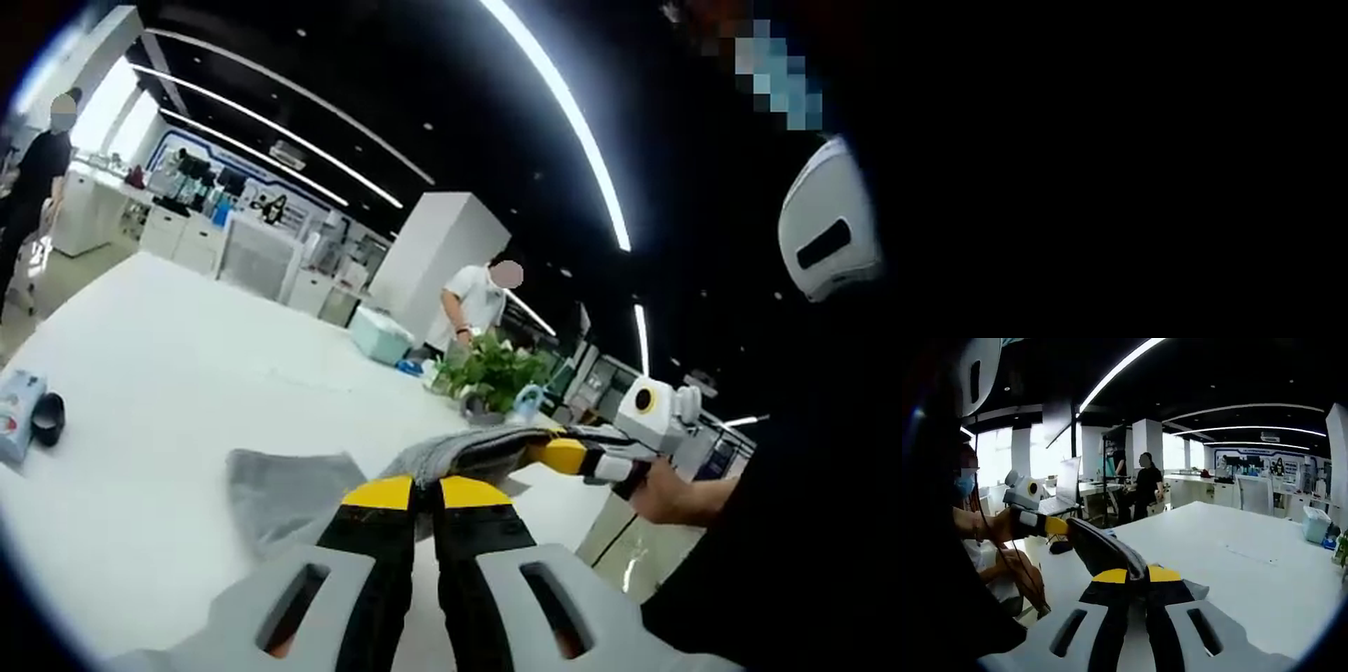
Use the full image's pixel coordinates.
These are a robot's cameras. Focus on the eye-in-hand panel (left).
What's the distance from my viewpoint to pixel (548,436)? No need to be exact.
23 centimetres
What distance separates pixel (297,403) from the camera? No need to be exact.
49 centimetres
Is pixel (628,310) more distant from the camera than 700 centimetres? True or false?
false
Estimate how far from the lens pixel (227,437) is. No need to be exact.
30 centimetres
